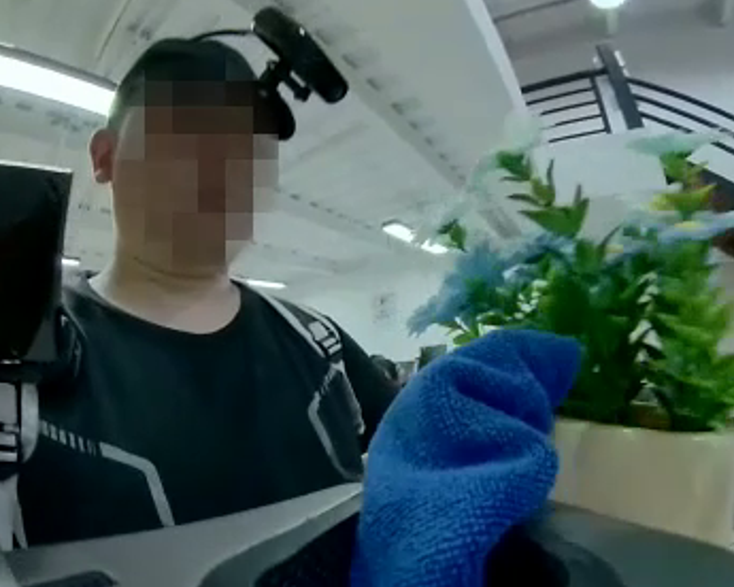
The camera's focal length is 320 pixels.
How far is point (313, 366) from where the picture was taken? Roughly 0.350 m
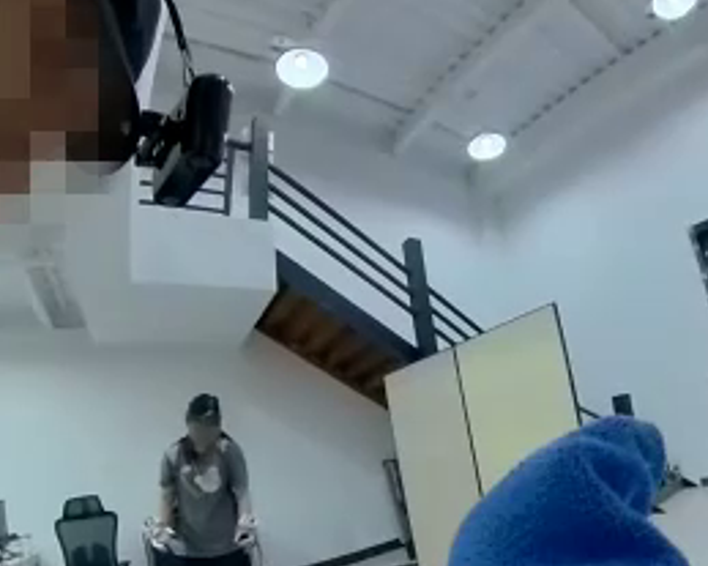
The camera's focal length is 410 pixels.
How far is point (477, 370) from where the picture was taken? Roughly 2.887 m
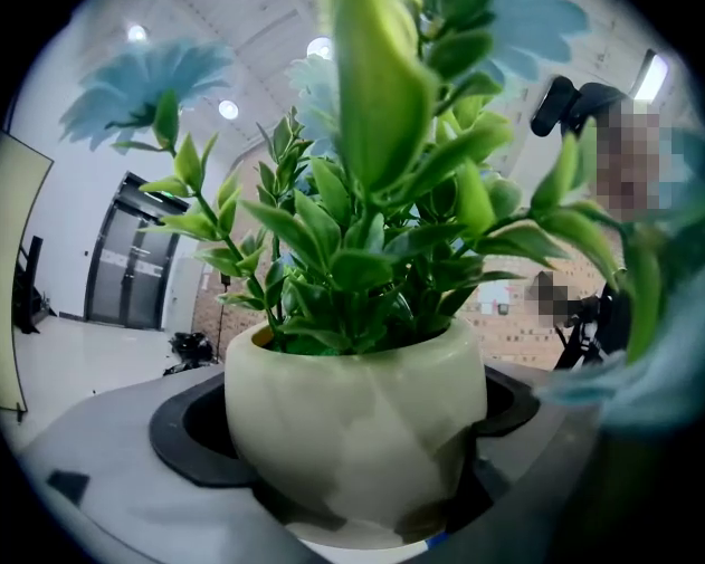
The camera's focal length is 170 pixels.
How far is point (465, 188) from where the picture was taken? Roughly 0.067 m
